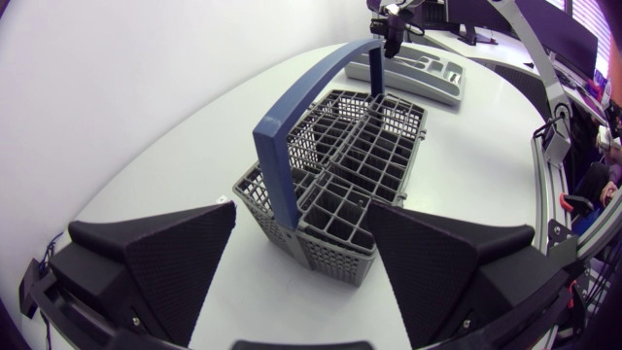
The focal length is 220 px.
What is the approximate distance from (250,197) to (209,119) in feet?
1.468

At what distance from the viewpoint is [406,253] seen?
0.209 ft

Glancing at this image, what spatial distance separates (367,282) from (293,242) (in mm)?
117

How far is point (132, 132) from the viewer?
0.499m

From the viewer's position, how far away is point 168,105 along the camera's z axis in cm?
56.3

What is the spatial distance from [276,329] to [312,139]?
0.232m

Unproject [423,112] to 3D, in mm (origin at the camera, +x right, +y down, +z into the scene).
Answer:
(161, -62, 257)

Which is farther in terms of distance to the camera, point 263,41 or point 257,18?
point 263,41

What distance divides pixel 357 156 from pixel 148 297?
0.686 ft

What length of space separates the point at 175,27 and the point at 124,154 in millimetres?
396

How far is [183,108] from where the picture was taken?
60.5 cm

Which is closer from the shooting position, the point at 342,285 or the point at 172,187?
the point at 342,285

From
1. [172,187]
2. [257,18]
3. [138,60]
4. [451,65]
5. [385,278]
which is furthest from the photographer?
[257,18]

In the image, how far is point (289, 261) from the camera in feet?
0.875

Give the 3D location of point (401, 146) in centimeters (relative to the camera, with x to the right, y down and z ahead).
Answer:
(10.5, -1.3, 21.5)

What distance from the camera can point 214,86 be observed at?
659 mm

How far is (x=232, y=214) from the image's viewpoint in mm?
103

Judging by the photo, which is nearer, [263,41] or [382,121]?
[382,121]

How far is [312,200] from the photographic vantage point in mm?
188

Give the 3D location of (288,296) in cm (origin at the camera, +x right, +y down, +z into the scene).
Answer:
(-1.7, 16.8, 23.2)

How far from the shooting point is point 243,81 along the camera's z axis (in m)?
0.739

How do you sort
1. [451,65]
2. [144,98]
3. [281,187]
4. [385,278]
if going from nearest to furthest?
[281,187], [385,278], [144,98], [451,65]

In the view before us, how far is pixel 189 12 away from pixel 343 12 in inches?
32.07
